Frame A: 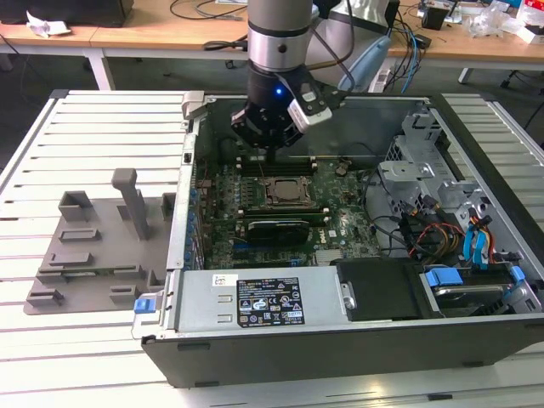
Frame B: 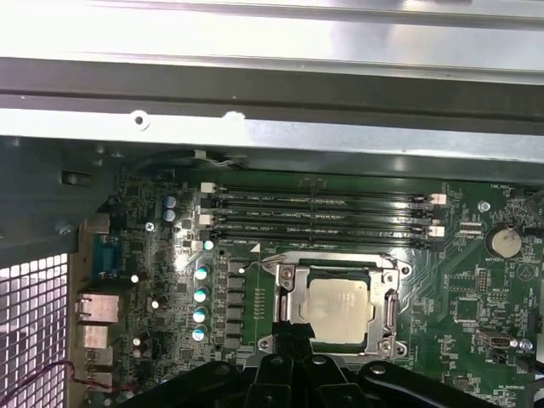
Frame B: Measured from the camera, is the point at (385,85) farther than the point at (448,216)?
No
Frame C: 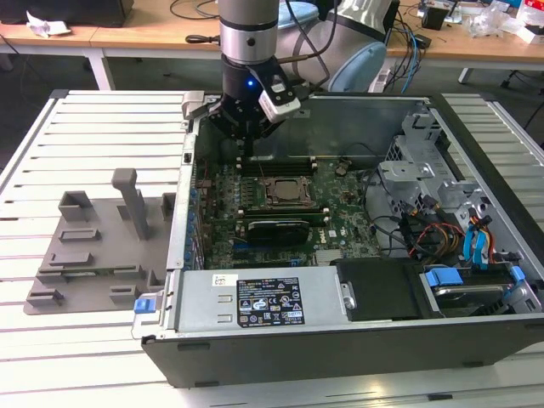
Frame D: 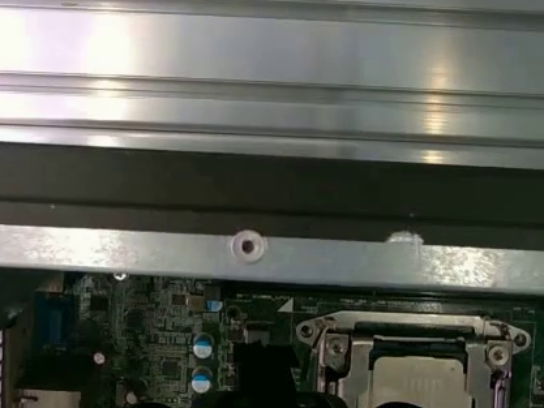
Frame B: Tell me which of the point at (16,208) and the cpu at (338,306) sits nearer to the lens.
The point at (16,208) is nearer.
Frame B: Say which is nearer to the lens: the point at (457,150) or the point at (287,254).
It's the point at (457,150).
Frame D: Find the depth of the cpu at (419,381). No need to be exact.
About 23 cm.
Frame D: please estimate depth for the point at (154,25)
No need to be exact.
The camera is 23 cm from the point at (154,25).
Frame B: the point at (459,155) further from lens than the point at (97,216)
No
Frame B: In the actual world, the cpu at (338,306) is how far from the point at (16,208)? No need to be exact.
Roughly 19 cm.
